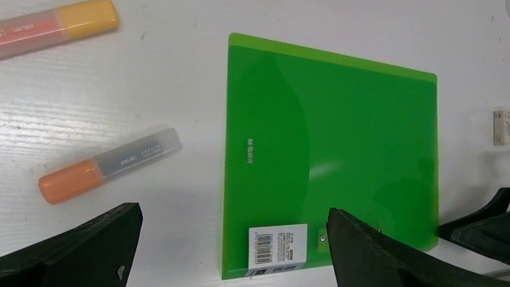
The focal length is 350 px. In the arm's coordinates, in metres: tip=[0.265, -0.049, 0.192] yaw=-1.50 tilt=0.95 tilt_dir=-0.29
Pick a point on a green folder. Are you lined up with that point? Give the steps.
Green folder: pixel (329, 130)
Spot straight below the gripper: (149, 188)
Offset right in the picture ~ 0.201 m
Offset up in the picture ~ 0.063 m
Picture right, in the arm's axes = (cos(yaw), sin(yaw)) = (cos(-1.50), sin(-1.50)) = (0.071, -0.997)
Picture up, in the arm's axes = (-sin(yaw), cos(yaw)) = (0.997, 0.071)
Move = offset right * picture right + offset up * picture up = 0.201 * (0.071, -0.997) + 0.063 * (0.997, 0.071) = (0.077, -0.196) m
New position = tip + move = (0.265, -0.049) + (0.077, -0.196) = (0.342, -0.245) m
Distance to move = sqrt(0.077**2 + (-0.196)**2) = 0.211 m
Lined up (within 0.02 m)? 0.211 >= 0.02, so no
